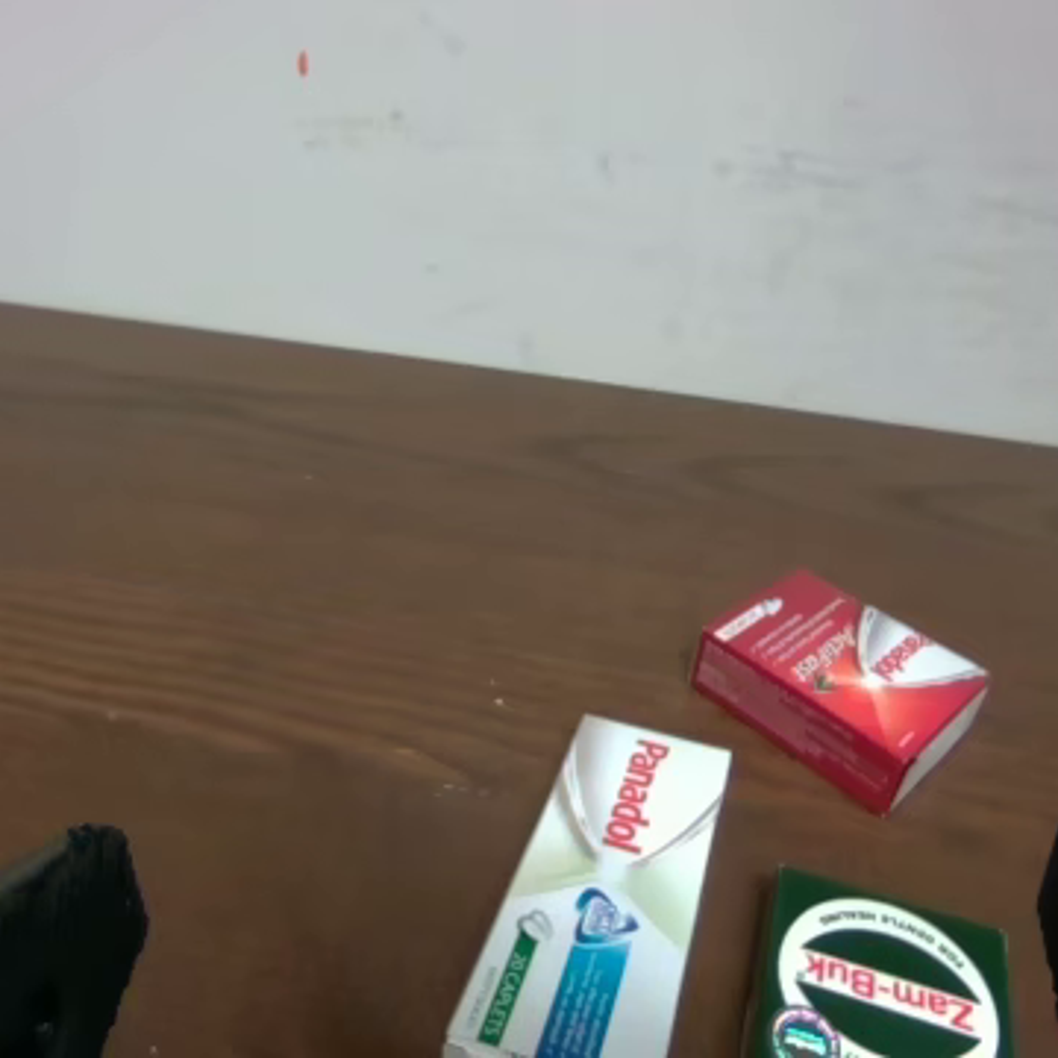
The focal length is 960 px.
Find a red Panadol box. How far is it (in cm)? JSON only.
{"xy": [859, 692], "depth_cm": 33.6}
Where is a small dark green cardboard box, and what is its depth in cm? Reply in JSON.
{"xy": [877, 968], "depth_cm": 24.9}
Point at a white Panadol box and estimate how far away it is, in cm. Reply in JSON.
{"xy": [571, 997], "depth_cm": 23.1}
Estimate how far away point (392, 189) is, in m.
0.56
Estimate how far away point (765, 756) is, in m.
0.35
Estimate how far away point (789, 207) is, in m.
0.55
